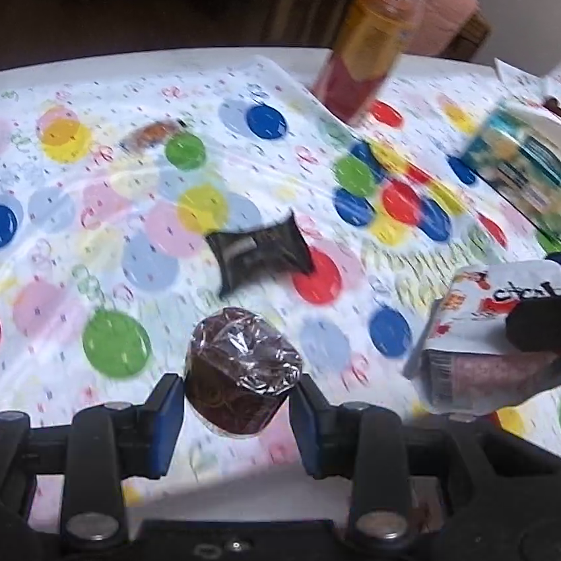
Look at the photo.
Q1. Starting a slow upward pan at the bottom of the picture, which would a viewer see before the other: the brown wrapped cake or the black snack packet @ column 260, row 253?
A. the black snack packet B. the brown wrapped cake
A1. B

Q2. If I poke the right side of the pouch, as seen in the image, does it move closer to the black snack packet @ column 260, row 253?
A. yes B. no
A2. A

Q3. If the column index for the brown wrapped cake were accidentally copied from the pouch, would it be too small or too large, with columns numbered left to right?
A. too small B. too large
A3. B

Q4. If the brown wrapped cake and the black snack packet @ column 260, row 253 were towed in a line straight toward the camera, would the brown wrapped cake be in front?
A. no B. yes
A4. B

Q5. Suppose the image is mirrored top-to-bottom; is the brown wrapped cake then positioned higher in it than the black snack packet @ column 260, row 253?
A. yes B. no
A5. A

